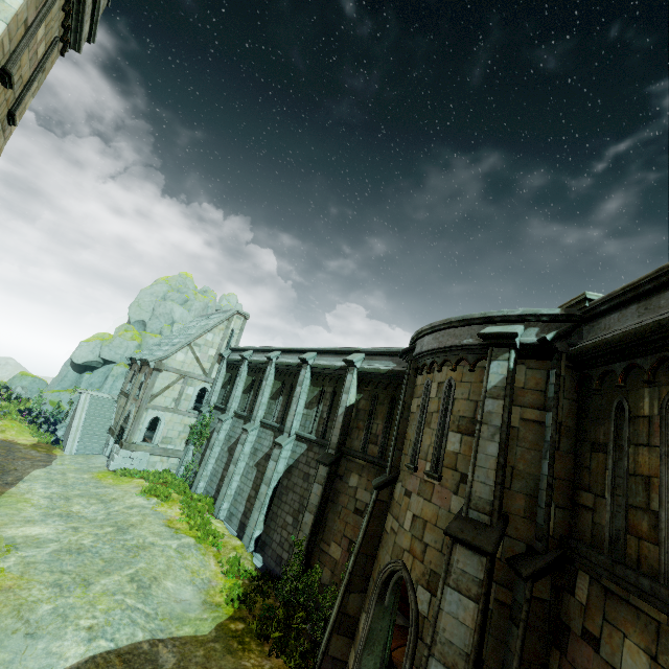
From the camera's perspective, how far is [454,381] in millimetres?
8898

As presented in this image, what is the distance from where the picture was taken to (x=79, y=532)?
12836 millimetres

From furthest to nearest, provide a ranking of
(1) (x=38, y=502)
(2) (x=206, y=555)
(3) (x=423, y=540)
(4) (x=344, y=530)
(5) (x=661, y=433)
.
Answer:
1. (1) (x=38, y=502)
2. (2) (x=206, y=555)
3. (4) (x=344, y=530)
4. (3) (x=423, y=540)
5. (5) (x=661, y=433)

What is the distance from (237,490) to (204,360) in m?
11.1

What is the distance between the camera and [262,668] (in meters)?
9.16

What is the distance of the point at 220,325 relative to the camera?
2698 cm

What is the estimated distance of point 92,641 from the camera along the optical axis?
820cm

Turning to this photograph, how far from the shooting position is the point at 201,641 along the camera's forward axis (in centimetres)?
953

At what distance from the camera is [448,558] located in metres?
6.81

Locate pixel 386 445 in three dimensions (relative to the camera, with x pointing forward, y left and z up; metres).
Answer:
(13.08, -2.02, -4.35)

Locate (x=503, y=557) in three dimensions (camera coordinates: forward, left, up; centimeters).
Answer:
(664, -335, -443)

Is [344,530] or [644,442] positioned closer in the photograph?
[644,442]

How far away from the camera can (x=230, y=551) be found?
48.7 feet

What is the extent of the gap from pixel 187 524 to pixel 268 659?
8342mm

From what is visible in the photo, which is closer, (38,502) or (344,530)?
(344,530)

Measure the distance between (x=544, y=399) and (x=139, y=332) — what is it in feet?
136

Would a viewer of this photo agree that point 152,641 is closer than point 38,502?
Yes

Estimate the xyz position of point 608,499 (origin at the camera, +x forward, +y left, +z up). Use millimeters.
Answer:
(5469, -4486, -2692)

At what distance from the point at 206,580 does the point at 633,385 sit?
48.2 ft

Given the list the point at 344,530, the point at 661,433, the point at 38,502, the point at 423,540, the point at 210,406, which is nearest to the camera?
the point at 661,433

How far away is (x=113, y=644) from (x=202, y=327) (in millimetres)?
21160

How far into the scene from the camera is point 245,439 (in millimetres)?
19375

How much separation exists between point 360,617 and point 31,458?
22435 mm
